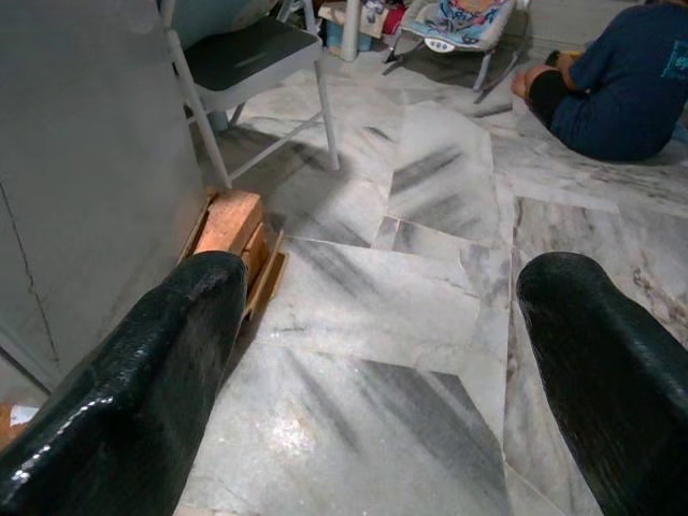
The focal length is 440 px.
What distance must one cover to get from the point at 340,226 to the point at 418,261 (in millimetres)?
225

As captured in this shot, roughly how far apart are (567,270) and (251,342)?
0.864 metres

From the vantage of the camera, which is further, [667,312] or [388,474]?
[667,312]

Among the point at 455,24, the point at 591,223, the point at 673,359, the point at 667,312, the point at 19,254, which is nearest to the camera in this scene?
the point at 673,359

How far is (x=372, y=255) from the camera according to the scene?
108.2cm

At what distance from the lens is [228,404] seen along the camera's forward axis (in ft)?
2.655

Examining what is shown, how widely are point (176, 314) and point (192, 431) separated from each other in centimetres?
2.1

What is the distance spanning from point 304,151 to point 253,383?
77.2cm

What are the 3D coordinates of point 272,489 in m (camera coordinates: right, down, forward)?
(-0.118, 0.393, 0.721)

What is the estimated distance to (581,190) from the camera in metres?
1.319

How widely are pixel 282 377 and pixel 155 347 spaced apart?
828mm

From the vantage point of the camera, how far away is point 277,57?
94.0cm

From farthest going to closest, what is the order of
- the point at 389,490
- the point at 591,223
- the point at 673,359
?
the point at 591,223 > the point at 389,490 > the point at 673,359

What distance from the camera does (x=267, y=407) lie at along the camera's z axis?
81.2 centimetres

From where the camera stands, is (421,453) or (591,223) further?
(591,223)

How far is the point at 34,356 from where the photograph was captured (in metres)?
0.449

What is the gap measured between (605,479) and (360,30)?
198.0 centimetres

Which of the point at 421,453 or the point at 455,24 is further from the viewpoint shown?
the point at 455,24

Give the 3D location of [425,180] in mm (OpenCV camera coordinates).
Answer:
(243, -217, 1301)

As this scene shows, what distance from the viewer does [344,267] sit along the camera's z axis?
41.39 inches

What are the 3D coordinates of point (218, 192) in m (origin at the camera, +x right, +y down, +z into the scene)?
(-0.263, -0.126, 0.919)

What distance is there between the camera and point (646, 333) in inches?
2.65

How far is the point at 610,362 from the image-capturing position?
0.069 meters
